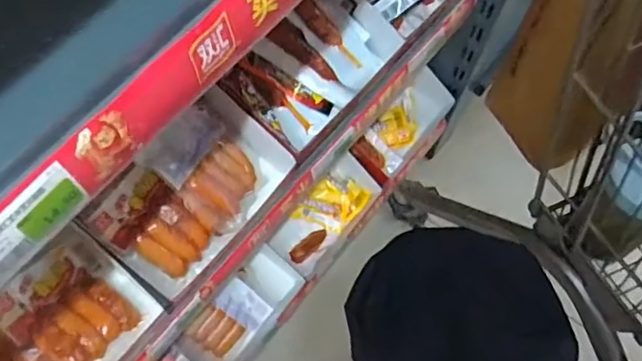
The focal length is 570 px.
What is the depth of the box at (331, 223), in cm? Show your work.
Endpoints: (364, 168), (285, 263)
True size ≈ 19.5 cm
Size in pixels = √((364 − 285)² + (263 − 168)²) = 124 px
Distance = focal length × true size / size in pixels = 570 × 19.5 / 124 = 89.6 cm
